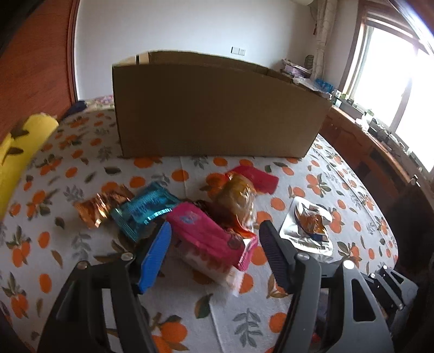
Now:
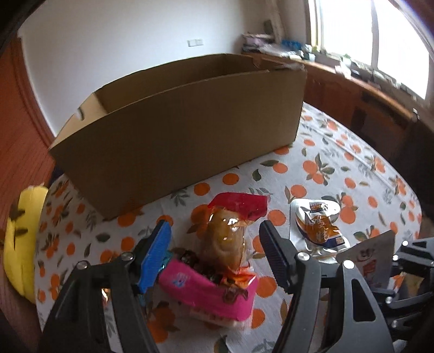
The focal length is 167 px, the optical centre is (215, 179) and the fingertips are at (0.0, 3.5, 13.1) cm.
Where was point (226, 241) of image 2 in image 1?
[241, 196]
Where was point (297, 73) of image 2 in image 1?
[325, 102]
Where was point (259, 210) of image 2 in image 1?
[269, 186]
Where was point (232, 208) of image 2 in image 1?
[249, 177]
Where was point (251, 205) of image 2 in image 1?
[263, 181]
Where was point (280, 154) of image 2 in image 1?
[289, 161]
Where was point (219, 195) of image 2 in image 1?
[237, 168]
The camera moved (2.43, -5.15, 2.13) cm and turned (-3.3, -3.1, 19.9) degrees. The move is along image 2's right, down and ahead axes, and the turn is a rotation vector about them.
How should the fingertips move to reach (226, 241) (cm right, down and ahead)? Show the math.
In image 1: (241, 196)
Lens distortion: small
Corrected for the turn = (241, 196) rotated by (3.3, 3.1, -19.9) degrees = (253, 175)
Parallax in y = 175 - 241 = -66 px
Pixels from centre = 175 - 179 = -4 px
Depth = (focal length × move down - pixels from centre × move ahead) / parallax = (167 × (-5.15) - (-4) × 2.13) / (-66) = (-860.05 - (-8.52)) / (-66) = -851.53 / (-66) = 12.9 cm
Right of the camera ≈ 0.9 cm
Down from the camera ≈ 5.0 cm
Offset = (right, down, depth) - fingertips = (0.9, 5.0, 12.9) - (0.0, 3.5, 13.1) = (0.9, 1.5, -0.2) cm
Between the fingers? maybe
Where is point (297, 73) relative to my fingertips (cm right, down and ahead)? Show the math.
In image 1: (325, 102)
Lens distortion: too large to triangulate
Depth by eye ≈ 15.4 cm
Right of the camera ≈ 10.0 cm
Down from the camera ≈ -12.8 cm
Offset = (right, down, depth) - fingertips = (10.0, -12.8, 15.4) - (0.0, 3.5, 13.1) = (10.0, -16.3, 2.3) cm
Between the fingers? no
